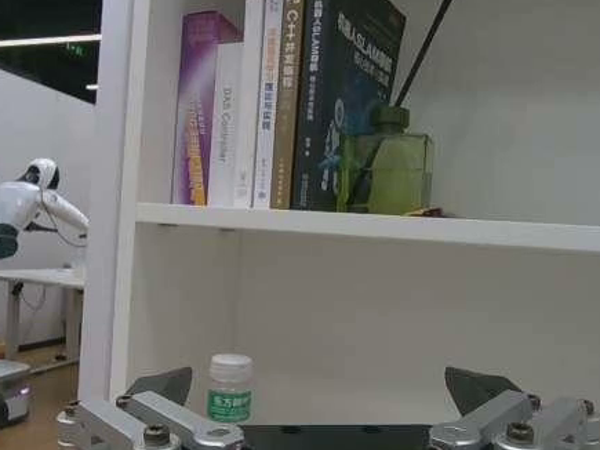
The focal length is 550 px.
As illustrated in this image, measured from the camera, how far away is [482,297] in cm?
63.6

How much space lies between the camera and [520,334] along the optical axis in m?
0.620

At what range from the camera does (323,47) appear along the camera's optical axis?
51.9 centimetres

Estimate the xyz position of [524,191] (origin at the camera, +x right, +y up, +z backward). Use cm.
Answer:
(25.9, 3.9, -63.0)

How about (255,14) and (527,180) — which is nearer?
(255,14)

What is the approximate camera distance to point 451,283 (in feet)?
2.124

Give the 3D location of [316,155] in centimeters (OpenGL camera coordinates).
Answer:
(1.5, 6.6, -51.6)

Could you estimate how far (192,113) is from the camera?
1.864 ft

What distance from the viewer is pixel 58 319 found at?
4.501 metres

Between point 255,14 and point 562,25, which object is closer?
point 255,14

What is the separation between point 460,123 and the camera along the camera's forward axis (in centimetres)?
65.7

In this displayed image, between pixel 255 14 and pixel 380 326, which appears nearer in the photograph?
pixel 255 14

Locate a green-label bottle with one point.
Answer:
(231, 388)

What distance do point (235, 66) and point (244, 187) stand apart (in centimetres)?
12.3

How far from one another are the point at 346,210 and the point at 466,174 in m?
0.175

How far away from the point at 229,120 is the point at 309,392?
1.193ft

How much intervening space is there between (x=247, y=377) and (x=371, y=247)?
0.822ft

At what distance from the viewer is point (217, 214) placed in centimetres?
50.0
